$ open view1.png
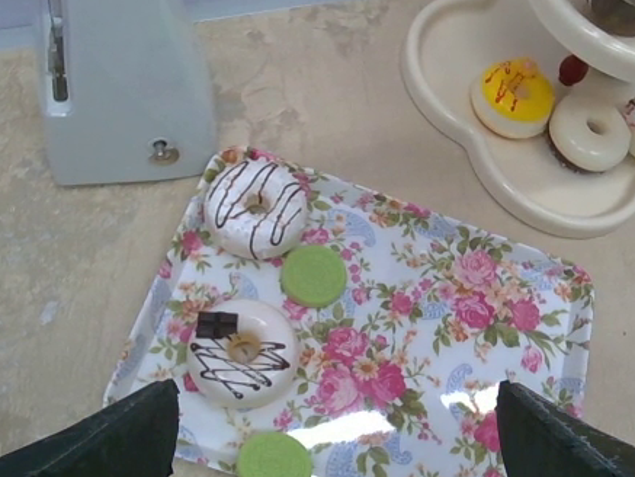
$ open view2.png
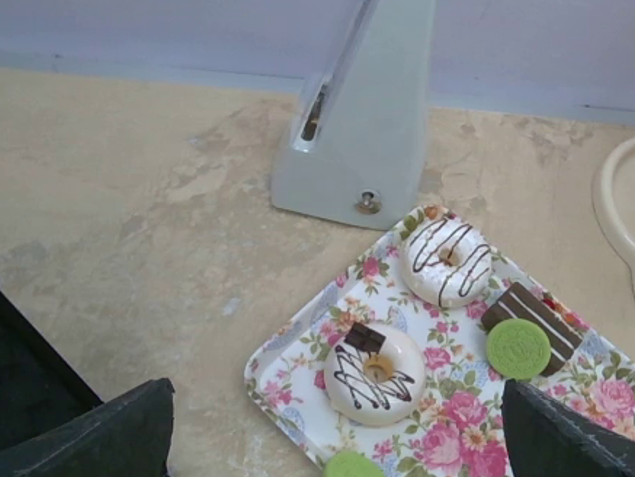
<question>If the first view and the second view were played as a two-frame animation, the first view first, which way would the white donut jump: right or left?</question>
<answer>Right</answer>
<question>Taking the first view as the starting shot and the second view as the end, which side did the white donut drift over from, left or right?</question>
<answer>Left</answer>
